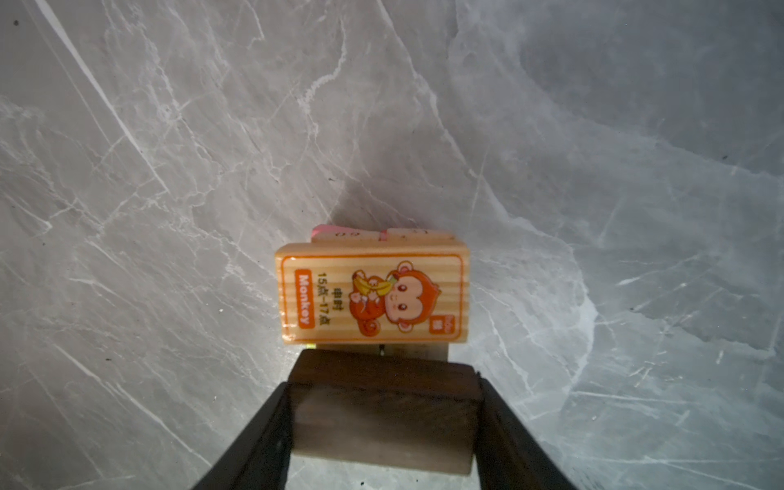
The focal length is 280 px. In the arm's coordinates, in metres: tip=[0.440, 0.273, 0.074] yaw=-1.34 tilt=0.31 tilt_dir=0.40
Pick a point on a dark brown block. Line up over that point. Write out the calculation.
Dark brown block: at (382, 424)
Spot straight below the gripper: (380, 395)
Error right in the picture ≈ 0.001 m
Error up in the picture ≈ -0.002 m
Picture right, in the arm's axes = (cos(yaw), sin(yaw)) = (cos(-1.34), sin(-1.34)) = (0.229, -0.973)
Picture up, in the arm's axes = (-sin(yaw), cos(yaw)) = (0.973, 0.229)
Move = error right · picture right + error up · picture up = 0.001 · (0.229, -0.973) + (-0.002) · (0.973, 0.229) = (-0.002, -0.001) m
Target = tip + move = (0.440, 0.273) + (-0.002, -0.001) = (0.438, 0.272) m
Length of the move = √((-0.002)² + (-0.001)²) = 0.002 m
Lined up before the move (within 0.02 m)? 0.002 < 0.02, so yes
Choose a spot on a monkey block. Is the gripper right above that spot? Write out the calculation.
Monkey block: at (373, 292)
Spot straight below the gripper: (380, 395)
Error right in the picture ≈ -0.002 m
Error up in the picture ≈ 0.035 m
Picture right, in the arm's axes = (cos(yaw), sin(yaw)) = (cos(-1.34), sin(-1.34)) = (0.229, -0.973)
Picture up, in the arm's axes = (-sin(yaw), cos(yaw)) = (0.973, 0.229)
Move = error right · picture right + error up · picture up = -0.002 · (0.229, -0.973) + 0.035 · (0.973, 0.229) = (0.034, 0.010) m
Target = tip + move = (0.440, 0.273) + (0.034, 0.010) = (0.474, 0.283) m
Length of the move = √(0.034² + 0.010²) = 0.035 m
Lined up (within 0.02 m)? 0.035 ≥ 0.02, so no
